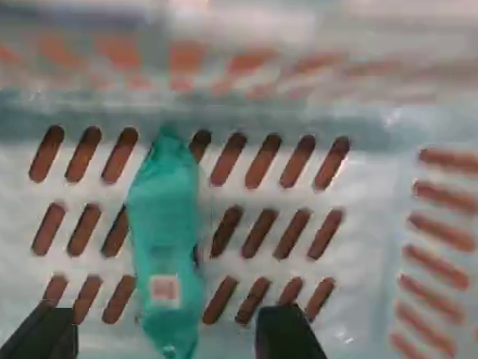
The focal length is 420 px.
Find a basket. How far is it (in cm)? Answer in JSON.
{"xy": [361, 128], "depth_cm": 26.2}
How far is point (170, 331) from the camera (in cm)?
22.6
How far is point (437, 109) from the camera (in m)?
0.228
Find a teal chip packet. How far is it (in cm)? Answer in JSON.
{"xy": [163, 194], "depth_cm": 21.5}
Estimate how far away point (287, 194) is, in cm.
26.7
